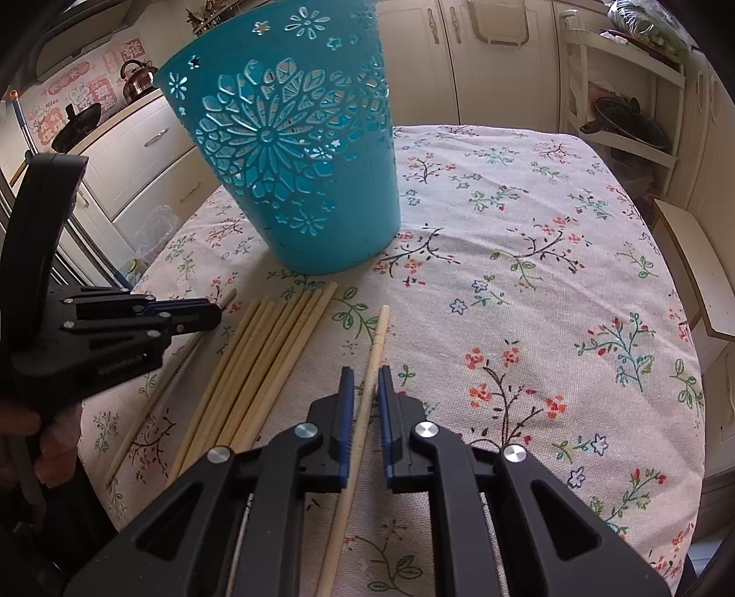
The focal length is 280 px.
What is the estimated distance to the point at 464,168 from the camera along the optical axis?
0.23m

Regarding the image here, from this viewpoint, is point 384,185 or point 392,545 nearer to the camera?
point 392,545

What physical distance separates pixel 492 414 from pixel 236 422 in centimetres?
12.6

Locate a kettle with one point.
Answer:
(138, 76)

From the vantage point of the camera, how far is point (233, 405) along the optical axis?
0.14 metres

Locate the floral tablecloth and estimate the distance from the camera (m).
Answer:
[528,275], 0.145 m

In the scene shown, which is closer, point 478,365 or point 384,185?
point 478,365

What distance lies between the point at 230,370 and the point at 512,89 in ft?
3.46

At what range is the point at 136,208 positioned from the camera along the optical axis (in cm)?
81.5

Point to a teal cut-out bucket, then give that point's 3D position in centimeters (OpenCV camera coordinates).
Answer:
(312, 192), at (-2.8, -5.8, 13.3)

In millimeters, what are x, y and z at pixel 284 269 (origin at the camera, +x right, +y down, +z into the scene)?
(-61, -27, 199)

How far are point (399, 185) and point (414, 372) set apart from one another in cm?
17.2

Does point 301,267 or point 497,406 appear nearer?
point 497,406

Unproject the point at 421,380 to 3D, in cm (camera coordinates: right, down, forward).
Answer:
(2.5, 3.4, 12.6)

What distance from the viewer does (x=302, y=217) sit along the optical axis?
146 mm

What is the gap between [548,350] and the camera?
116 mm

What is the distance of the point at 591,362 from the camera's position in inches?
4.07

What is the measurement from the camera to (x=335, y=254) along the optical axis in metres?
0.17

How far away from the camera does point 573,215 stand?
0.538ft
